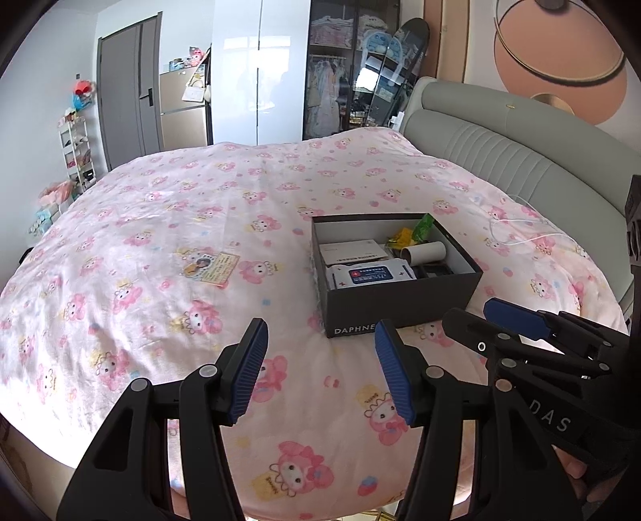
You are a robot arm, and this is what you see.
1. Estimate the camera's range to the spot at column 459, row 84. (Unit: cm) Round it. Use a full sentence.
In camera coordinates, the spot at column 459, row 84 has a depth of 93cm.
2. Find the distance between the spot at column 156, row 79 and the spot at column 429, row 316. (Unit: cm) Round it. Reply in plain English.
Straight-line distance, the spot at column 156, row 79 to the spot at column 429, row 316: 296cm.
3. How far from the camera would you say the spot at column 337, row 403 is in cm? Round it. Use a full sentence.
Relative to the camera, the spot at column 337, row 403 sits at a depth of 30cm.
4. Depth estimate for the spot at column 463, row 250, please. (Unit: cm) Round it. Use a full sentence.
The camera sees the spot at column 463, row 250 at a depth of 44cm.
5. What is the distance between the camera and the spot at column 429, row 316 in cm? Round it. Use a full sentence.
Looking through the camera, the spot at column 429, row 316 is about 42cm away.
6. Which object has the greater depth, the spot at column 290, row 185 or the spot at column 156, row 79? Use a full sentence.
Between the spot at column 290, row 185 and the spot at column 156, row 79, the more distant from the lens is the spot at column 156, row 79.
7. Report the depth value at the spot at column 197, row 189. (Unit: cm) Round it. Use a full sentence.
Measured from the camera, the spot at column 197, row 189 is 82cm away.
